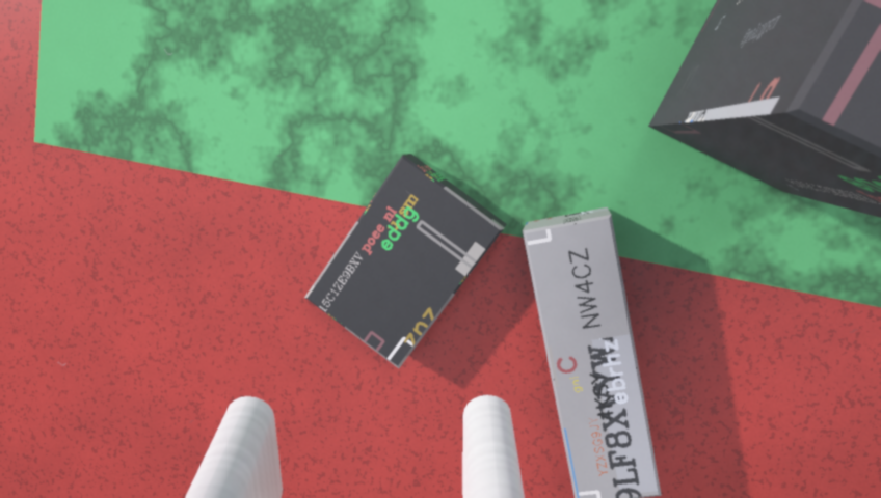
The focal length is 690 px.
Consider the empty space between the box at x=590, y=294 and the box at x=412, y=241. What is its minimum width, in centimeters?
0.6
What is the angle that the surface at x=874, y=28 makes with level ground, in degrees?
0
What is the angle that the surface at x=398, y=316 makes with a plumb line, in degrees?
90
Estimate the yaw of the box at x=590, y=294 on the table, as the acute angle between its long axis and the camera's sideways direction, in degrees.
78
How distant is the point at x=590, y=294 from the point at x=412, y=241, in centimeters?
5.7
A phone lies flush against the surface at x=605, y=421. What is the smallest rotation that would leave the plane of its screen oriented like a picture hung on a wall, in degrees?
90
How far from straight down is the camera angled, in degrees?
14
